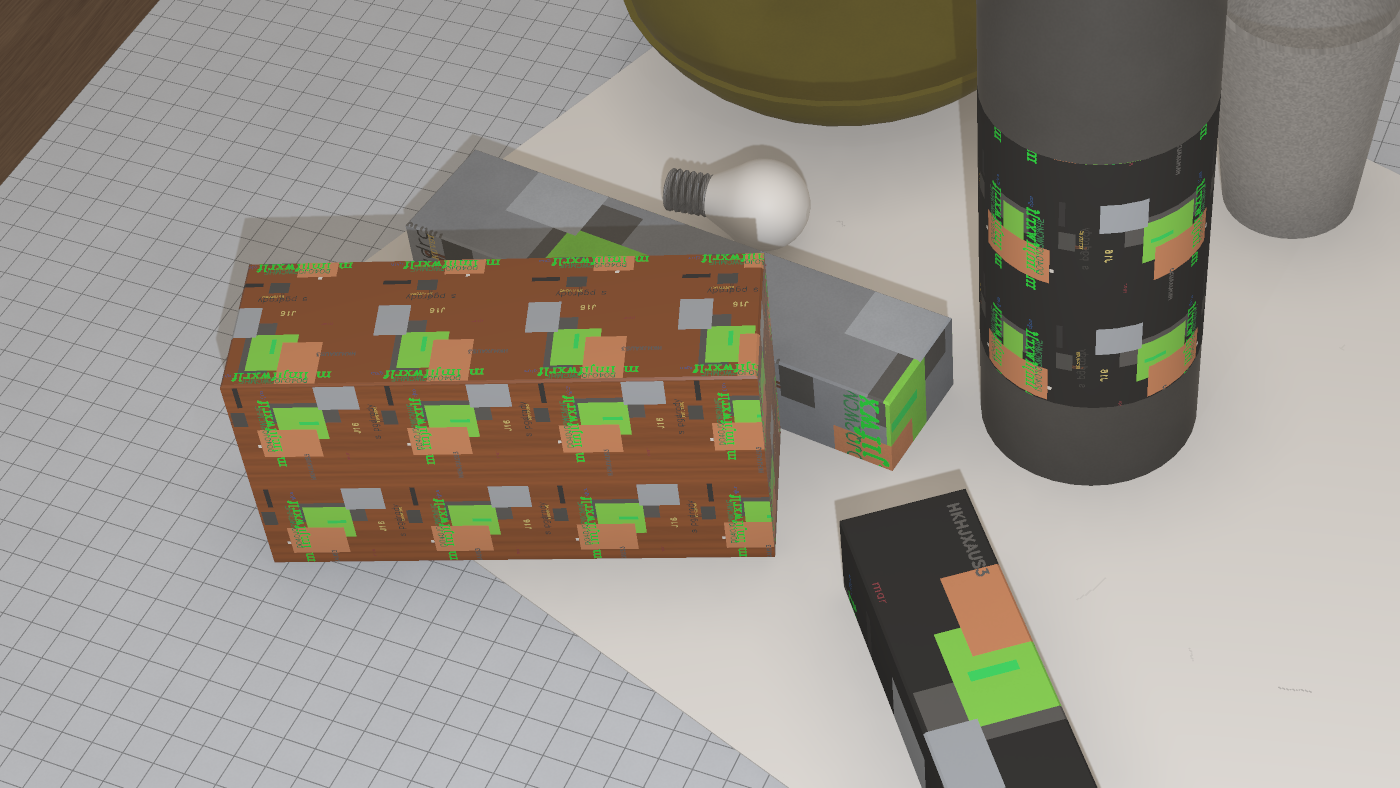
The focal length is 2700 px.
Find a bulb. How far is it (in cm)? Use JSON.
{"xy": [745, 201], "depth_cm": 100.1}
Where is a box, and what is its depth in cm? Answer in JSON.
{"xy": [509, 408], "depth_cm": 87.4}
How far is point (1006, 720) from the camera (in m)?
0.825
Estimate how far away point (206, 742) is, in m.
0.891
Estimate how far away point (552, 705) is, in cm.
88.9
